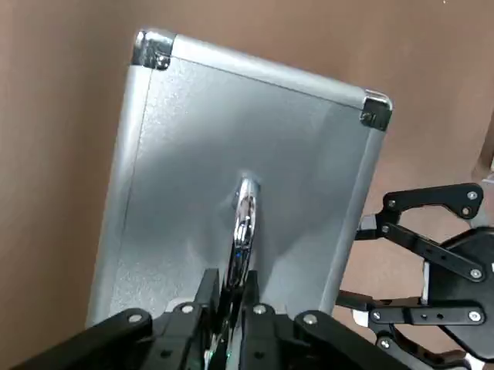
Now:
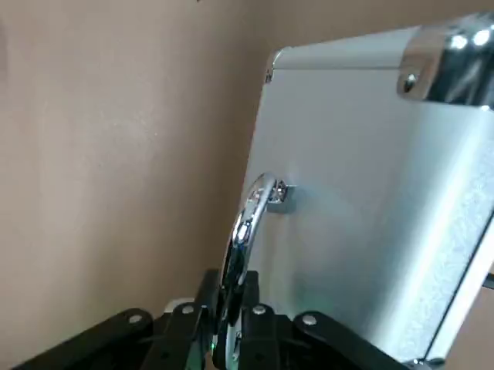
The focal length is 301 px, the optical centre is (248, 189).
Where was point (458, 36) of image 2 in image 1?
moved
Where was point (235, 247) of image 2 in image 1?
moved
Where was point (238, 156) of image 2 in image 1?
[93, 166]
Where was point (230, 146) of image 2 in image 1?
[83, 155]
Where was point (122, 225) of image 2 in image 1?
out of view
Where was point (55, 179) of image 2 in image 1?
out of view
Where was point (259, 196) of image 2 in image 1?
moved
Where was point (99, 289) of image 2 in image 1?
out of view
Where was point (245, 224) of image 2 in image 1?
moved
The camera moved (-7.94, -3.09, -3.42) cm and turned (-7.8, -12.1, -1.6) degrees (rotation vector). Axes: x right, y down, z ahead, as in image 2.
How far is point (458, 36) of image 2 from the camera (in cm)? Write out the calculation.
Same point in image 1: it moved, so can't triangulate
Depth by eye ≈ 9.7 cm
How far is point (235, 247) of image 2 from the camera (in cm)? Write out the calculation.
Same point in image 1: it moved, so can't triangulate
Depth by eye ≈ 13.3 cm
